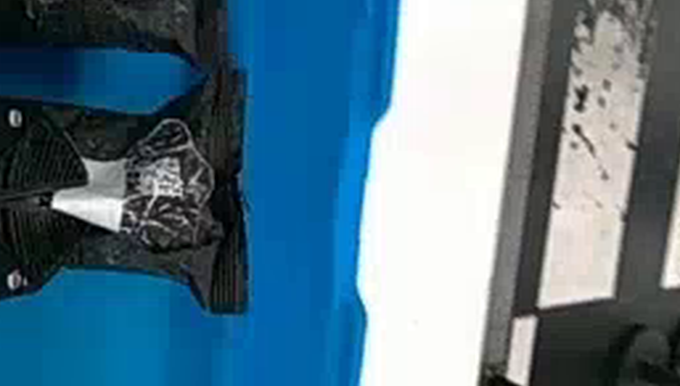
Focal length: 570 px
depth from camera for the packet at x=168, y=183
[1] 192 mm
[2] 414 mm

[1] 192 mm

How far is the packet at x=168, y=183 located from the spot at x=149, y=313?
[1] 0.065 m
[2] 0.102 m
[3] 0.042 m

[2] 0.102 m

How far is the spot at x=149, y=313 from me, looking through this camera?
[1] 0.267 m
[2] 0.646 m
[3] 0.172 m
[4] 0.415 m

[1] 0.267 m

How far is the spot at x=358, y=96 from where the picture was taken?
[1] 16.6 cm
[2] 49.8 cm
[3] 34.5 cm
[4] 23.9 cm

[4] 23.9 cm

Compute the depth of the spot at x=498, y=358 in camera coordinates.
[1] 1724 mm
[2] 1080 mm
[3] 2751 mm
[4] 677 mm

[1] 1724 mm

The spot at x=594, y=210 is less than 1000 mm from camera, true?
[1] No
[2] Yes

[1] No

